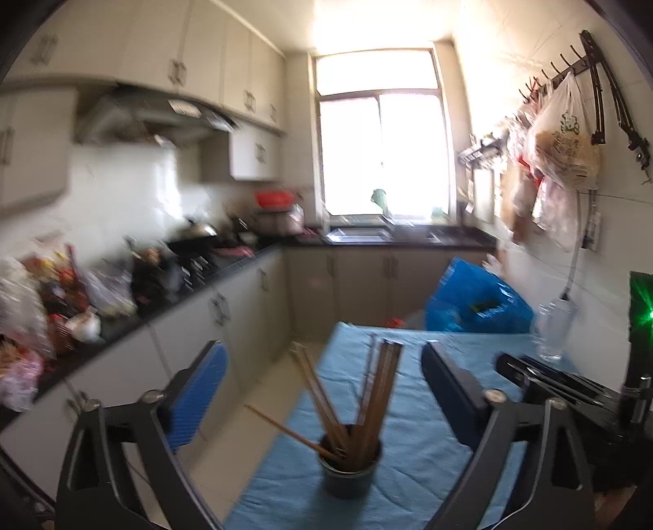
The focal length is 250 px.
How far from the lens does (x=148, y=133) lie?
0.869 m

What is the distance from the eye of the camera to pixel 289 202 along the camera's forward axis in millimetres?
2005

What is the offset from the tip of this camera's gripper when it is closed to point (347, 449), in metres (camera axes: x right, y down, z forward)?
(0.030, 0.194, 0.136)

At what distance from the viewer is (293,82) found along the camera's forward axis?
1.816 meters

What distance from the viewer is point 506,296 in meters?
0.680

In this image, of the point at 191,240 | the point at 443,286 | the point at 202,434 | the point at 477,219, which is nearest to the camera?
the point at 443,286

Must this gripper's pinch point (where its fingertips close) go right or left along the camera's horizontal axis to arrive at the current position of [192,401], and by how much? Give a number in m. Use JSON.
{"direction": "left", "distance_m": 0.051}

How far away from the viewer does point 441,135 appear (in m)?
1.724

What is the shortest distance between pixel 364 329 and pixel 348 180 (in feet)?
5.625

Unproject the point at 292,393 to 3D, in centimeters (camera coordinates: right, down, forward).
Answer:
(-19.6, 71.9, 136.8)

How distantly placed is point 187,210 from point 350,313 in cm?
134.2

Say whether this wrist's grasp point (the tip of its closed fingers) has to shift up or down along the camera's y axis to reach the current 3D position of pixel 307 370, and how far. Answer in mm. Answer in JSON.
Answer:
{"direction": "down", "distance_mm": 81}

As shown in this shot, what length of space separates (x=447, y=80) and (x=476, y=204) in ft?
3.657

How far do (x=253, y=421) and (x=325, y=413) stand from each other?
1.137 meters

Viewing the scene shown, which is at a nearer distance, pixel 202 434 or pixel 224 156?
pixel 202 434

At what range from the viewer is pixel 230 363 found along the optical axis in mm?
1165

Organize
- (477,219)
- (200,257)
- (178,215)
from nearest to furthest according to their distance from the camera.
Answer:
(200,257) < (178,215) < (477,219)

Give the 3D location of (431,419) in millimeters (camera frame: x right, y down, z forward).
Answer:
(196, 269, 372)

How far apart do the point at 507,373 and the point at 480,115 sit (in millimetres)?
1880

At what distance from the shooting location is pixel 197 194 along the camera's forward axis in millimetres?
1542

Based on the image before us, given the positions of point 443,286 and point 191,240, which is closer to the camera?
point 443,286

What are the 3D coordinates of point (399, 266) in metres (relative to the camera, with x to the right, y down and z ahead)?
(0.472, -0.044, 1.545)

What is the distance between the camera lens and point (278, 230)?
65.79 inches

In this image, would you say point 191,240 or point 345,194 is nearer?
point 191,240

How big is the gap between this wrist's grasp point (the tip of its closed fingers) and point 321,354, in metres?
1.708

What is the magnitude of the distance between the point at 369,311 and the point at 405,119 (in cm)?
163.1

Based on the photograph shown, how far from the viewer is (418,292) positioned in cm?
155.7
